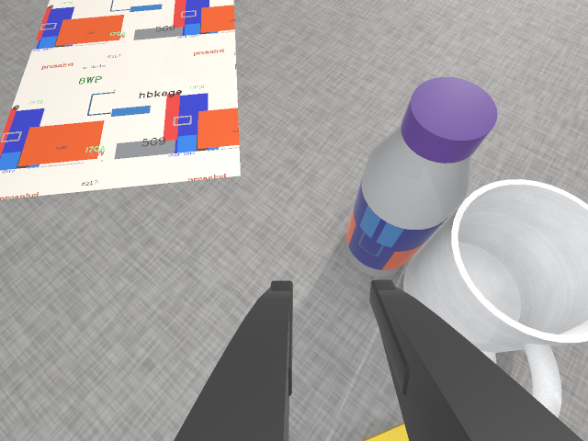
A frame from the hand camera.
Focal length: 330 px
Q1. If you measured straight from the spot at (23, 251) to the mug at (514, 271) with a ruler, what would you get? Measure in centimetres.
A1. 34.9

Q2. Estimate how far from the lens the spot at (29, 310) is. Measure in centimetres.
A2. 22.6

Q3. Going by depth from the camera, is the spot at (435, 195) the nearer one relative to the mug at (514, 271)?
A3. Yes.

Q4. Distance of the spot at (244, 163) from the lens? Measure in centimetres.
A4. 27.4

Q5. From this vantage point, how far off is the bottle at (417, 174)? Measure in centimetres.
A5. 13.2

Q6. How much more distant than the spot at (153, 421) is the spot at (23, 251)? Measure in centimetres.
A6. 4.9

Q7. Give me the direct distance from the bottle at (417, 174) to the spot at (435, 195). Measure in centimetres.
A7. 1.3

